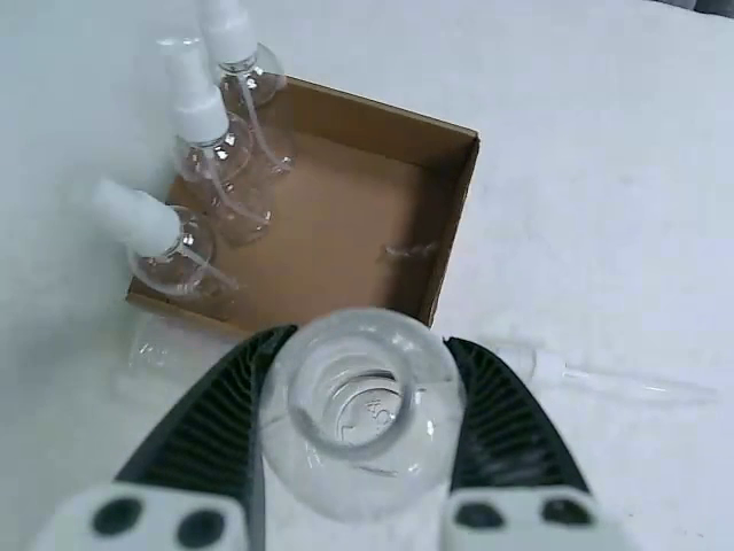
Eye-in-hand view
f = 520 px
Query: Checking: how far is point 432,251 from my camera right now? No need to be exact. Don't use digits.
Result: Thirty-two centimetres
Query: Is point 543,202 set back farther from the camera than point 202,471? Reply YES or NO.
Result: YES
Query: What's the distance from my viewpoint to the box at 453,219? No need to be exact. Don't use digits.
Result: Thirty centimetres
